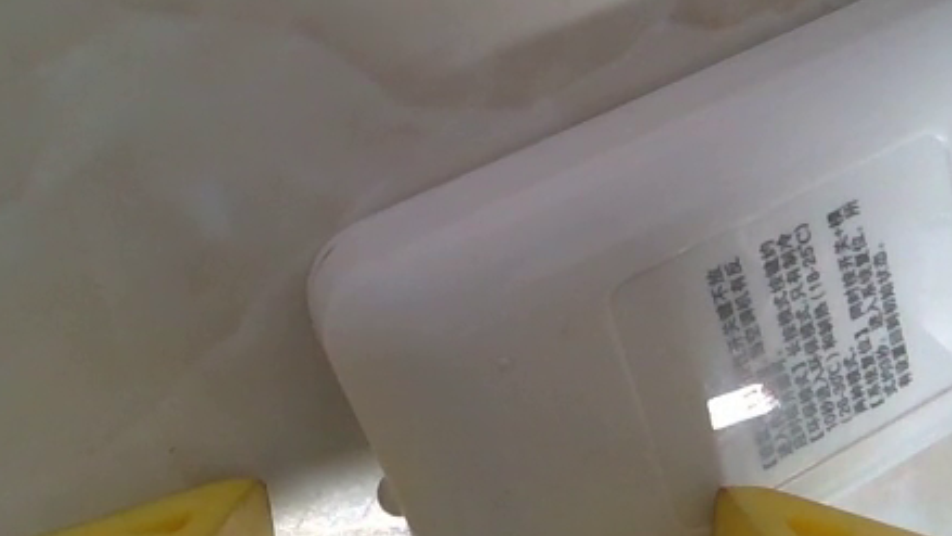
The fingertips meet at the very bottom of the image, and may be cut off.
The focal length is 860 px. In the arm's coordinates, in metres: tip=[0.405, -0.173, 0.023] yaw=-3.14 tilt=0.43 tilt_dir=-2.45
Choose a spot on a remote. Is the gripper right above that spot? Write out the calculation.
Remote: at (671, 337)
Spot straight below the gripper: (489, 525)
Gap right in the image ≈ 0.015 m
Gap up in the image ≈ 0.023 m
Image right, in the arm's axes = (cos(yaw), sin(yaw)) = (cos(-3.14), sin(-3.14)) = (-1.000, -0.002)
Image up, in the arm's axes = (-sin(yaw), cos(yaw)) = (0.002, -1.000)
Move = gap right × image right + gap up × image up = 0.015 × (-1.000, -0.002) + 0.023 × (0.002, -1.000) = (-0.015, -0.023) m
Goal = tip + move = (0.405, -0.173) + (-0.015, -0.023) = (0.390, -0.196) m
Length of the move = √((-0.015)² + (-0.023)²) = 0.027 m
Lined up (within 0.02 m)? 0.027 ≥ 0.02, so no
